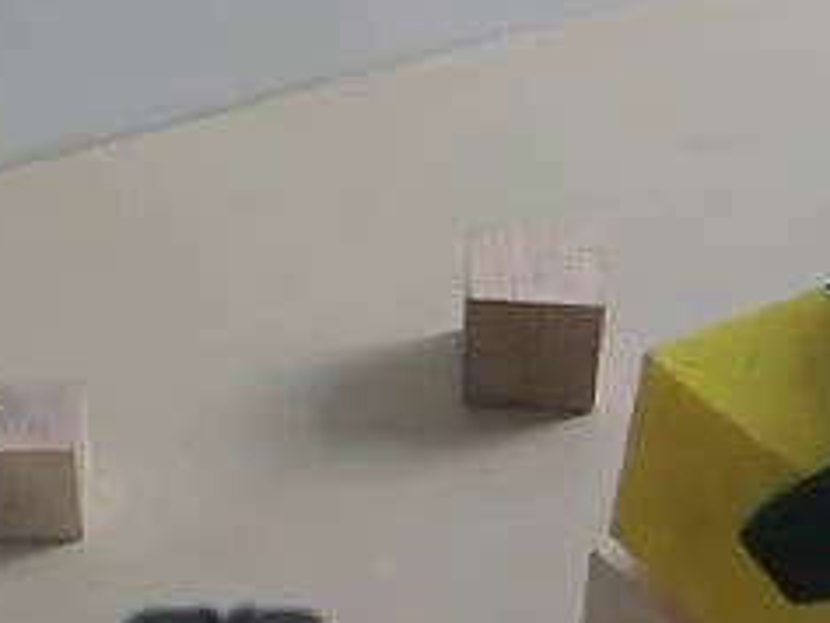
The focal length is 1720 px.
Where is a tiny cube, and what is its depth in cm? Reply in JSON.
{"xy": [22, 435], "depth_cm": 57.5}
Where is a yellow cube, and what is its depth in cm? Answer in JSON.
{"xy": [754, 400], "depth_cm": 39.4}
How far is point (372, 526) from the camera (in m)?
0.591
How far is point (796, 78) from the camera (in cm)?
85.1
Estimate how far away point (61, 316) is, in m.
0.701
